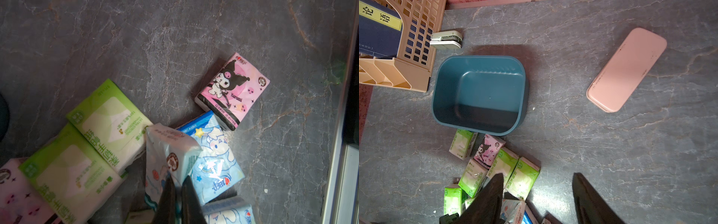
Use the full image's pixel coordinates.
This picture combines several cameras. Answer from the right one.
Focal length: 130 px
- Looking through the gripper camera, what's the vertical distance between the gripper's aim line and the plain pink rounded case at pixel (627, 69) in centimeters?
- 4.3 centimetres up
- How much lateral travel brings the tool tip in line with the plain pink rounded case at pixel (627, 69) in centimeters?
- 17.8 centimetres right
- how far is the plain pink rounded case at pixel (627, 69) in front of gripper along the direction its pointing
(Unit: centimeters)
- ~19.4 centimetres
